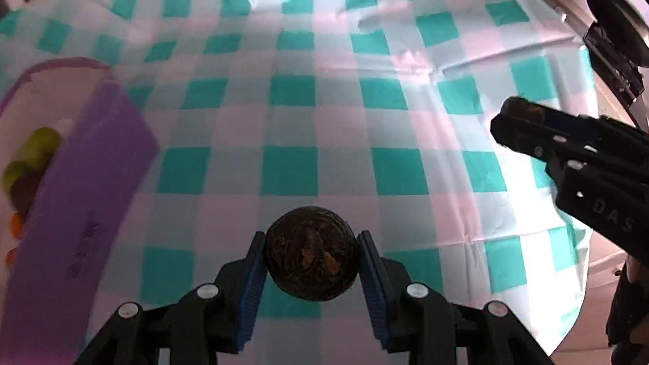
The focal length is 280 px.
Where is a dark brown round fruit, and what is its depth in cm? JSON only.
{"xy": [311, 253], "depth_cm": 10.0}
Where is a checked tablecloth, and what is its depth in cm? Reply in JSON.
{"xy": [297, 56], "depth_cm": 35.8}
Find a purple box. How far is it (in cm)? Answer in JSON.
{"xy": [78, 199], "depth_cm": 16.4}
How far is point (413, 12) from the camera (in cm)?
35.3
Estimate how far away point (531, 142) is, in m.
0.105
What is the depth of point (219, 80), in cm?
33.2
